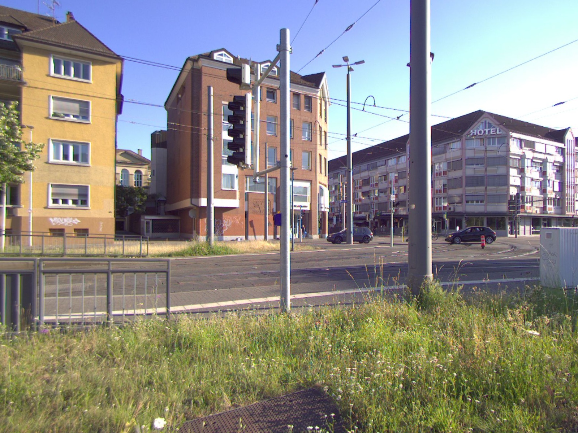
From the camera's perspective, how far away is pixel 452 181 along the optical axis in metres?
60.6

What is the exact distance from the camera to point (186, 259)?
45.4ft

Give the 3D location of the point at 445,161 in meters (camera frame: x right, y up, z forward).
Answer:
(27.85, 9.45, 61.97)

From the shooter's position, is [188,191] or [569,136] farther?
[569,136]

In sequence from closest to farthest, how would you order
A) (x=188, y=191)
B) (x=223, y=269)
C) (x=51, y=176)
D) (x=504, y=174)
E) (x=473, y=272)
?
(x=473, y=272) → (x=223, y=269) → (x=51, y=176) → (x=188, y=191) → (x=504, y=174)

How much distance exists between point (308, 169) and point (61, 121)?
77.2 feet

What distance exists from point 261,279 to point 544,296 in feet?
19.7

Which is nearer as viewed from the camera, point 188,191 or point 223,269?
point 223,269

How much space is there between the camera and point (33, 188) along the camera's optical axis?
28.1 metres

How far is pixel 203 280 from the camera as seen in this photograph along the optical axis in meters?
9.11

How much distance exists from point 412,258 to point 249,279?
4.45 meters

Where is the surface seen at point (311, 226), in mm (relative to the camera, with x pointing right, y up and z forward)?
(2588, -1107, 41118)

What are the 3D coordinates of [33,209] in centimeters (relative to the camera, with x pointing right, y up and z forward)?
(-1946, 48, 2806)

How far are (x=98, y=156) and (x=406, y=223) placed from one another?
30265 millimetres

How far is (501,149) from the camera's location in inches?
2225

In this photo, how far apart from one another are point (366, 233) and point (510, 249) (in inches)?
511

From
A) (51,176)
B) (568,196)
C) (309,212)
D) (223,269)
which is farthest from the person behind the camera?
(568,196)

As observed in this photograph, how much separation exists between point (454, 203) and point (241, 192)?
40.8 meters

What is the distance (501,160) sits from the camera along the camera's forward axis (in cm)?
5638

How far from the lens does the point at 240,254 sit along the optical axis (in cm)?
1629

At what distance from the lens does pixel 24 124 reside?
27.5 meters

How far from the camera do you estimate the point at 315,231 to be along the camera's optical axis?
41433mm

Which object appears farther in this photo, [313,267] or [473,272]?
[313,267]
